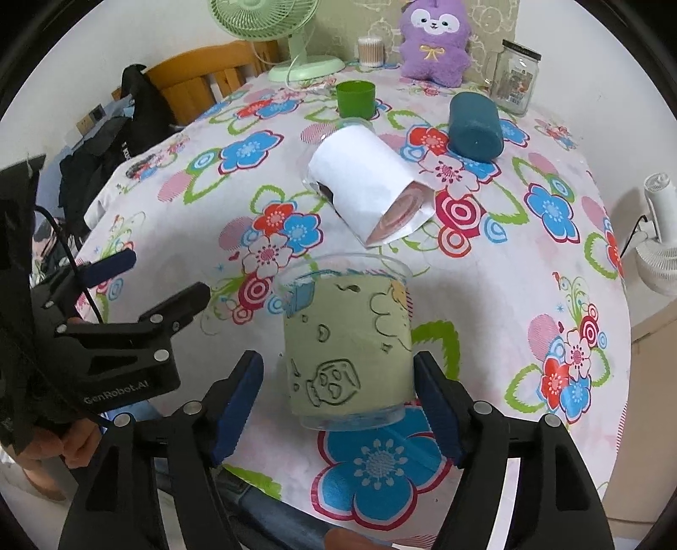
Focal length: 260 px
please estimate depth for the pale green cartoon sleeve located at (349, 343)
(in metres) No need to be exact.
Approximately 0.10 m.
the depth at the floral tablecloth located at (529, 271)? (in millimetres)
Approximately 177 mm.
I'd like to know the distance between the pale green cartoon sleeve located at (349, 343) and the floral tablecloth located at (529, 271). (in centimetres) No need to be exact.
Approximately 18 cm.
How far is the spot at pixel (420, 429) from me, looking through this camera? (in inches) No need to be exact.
Approximately 5 in.
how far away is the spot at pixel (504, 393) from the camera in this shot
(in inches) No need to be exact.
Approximately 6 in.
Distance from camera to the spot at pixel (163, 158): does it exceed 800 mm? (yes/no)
No.
